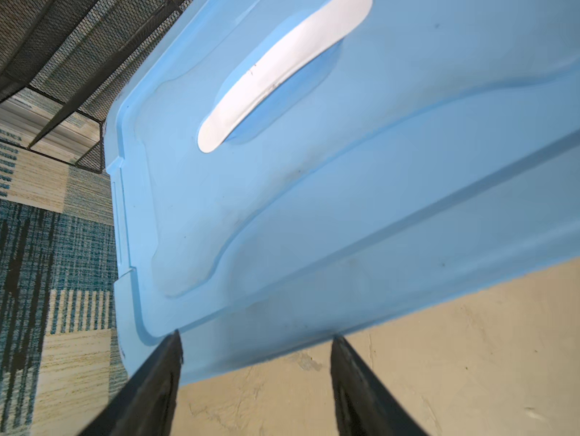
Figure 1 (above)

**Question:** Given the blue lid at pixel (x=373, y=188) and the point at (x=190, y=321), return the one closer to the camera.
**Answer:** The blue lid at pixel (x=373, y=188)

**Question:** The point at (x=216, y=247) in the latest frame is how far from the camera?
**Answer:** About 13.9 cm

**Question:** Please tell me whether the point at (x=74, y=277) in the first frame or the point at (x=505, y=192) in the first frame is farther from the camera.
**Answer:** The point at (x=74, y=277) in the first frame

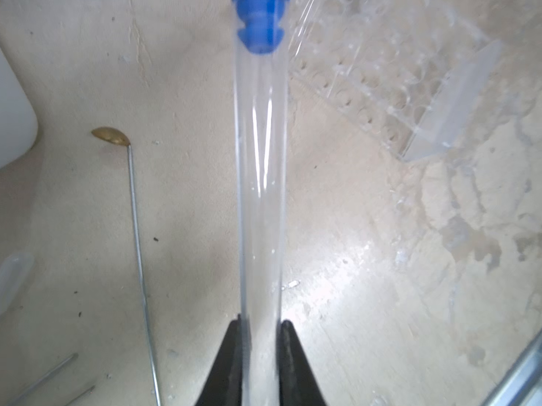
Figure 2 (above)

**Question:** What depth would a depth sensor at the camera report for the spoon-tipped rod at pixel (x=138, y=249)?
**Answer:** About 14.4 cm

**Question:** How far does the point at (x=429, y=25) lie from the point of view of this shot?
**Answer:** About 18.3 cm

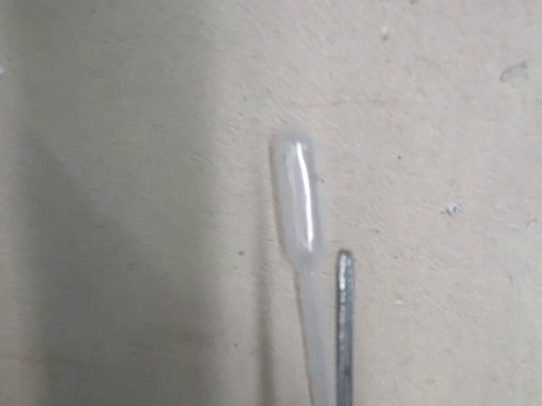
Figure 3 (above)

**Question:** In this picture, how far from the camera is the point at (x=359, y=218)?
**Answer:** About 13.7 cm

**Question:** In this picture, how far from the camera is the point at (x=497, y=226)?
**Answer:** About 12.6 cm

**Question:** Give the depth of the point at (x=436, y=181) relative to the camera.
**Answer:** About 13.0 cm

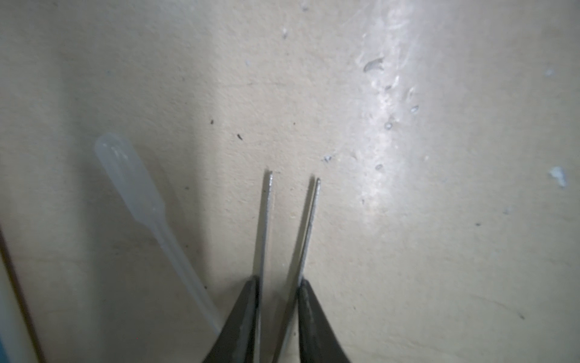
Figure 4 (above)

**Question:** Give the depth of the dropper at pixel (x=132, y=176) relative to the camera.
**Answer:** About 8.5 cm

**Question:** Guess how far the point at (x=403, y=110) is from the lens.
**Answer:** About 7.8 cm

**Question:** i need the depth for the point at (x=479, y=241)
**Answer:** About 8.9 cm

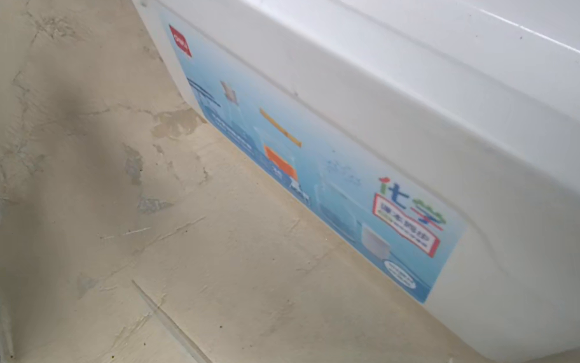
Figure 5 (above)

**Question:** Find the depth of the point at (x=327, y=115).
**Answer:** About 16.7 cm

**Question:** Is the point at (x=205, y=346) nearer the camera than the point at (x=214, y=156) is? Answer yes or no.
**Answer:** Yes

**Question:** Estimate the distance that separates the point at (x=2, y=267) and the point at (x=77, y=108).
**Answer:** About 14.3 cm

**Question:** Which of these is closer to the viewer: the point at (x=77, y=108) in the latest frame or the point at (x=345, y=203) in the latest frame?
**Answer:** The point at (x=345, y=203) in the latest frame

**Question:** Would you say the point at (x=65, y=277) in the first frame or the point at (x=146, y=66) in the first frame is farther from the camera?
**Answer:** The point at (x=65, y=277) in the first frame

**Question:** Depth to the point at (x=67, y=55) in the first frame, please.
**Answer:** About 35.5 cm

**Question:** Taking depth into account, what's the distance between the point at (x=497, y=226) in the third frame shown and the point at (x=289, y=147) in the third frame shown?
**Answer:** About 6.0 cm

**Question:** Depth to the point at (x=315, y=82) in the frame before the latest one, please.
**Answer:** About 7.6 cm

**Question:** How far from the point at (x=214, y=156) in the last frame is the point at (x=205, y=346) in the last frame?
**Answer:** About 12.9 cm

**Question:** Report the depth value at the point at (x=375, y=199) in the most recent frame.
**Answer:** About 18.9 cm

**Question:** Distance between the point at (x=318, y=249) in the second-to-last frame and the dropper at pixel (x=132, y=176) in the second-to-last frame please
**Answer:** About 8.5 cm

